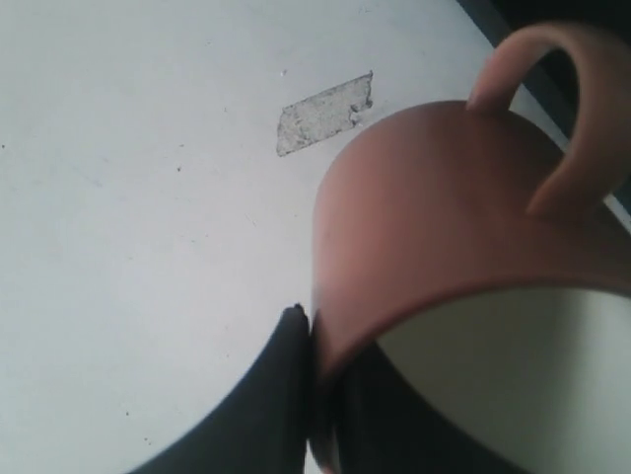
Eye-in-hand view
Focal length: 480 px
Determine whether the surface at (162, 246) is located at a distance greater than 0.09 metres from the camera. yep
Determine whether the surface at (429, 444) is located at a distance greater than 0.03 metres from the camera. yep
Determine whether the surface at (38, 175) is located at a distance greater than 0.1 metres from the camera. yep
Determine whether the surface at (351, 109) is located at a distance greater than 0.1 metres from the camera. yep
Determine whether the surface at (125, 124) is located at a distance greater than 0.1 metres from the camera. yep
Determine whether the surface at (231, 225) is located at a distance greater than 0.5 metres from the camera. nope
